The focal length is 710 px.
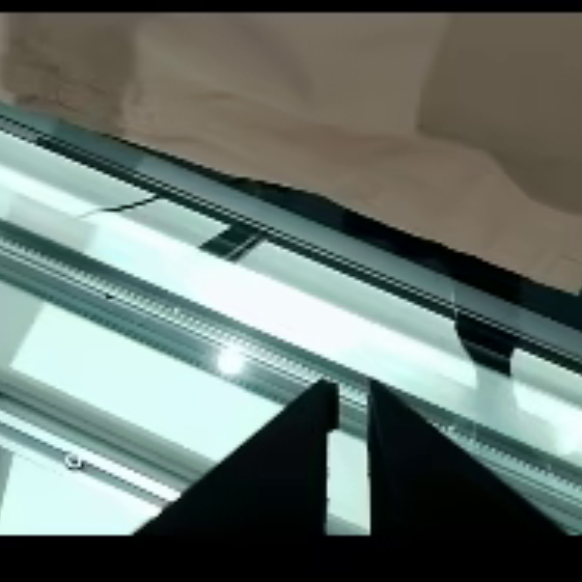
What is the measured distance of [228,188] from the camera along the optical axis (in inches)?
12.76

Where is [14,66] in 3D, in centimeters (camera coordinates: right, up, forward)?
(-12.4, 10.1, 32.0)

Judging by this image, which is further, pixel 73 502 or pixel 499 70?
pixel 73 502

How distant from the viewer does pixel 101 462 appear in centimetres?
34.6

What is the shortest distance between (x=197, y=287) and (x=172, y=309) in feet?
0.055

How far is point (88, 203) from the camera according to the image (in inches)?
13.15

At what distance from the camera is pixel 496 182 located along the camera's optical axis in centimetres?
28.2

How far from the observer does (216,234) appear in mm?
329

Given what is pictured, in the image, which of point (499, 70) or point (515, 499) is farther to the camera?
point (499, 70)

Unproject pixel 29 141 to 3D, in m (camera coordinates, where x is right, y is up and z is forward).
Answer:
(-0.122, 0.070, 0.332)

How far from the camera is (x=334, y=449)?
1.140ft

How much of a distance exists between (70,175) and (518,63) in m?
0.200

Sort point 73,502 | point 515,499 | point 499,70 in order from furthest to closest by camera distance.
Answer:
point 73,502, point 499,70, point 515,499

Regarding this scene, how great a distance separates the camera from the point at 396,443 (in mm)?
130

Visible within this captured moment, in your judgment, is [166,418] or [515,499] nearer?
[515,499]

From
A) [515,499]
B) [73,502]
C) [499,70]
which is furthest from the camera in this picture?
[73,502]

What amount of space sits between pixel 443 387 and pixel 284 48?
16.6 cm

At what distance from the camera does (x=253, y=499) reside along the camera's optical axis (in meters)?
0.107

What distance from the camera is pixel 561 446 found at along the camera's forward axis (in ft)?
1.092

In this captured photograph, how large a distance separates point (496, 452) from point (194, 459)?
5.77 inches

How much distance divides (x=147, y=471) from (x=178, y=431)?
0.98 inches

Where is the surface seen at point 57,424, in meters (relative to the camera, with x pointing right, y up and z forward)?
(-0.116, -0.067, 0.349)

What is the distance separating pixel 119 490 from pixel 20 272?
11.8 cm
